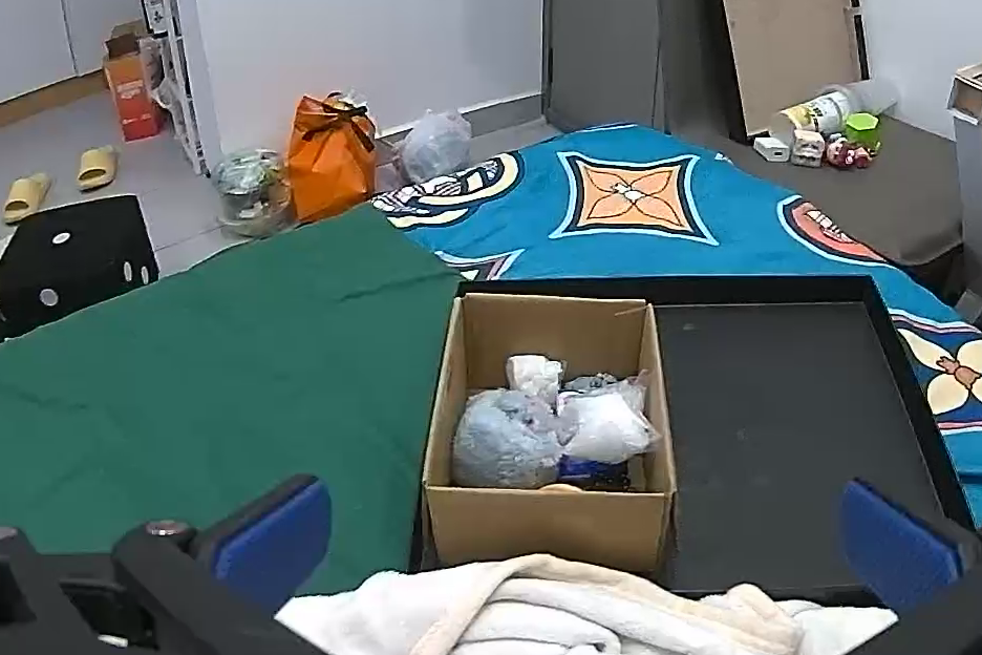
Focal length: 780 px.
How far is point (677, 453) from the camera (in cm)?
57.3
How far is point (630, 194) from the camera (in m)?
0.882
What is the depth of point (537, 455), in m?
0.487
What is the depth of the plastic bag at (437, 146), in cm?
170.7
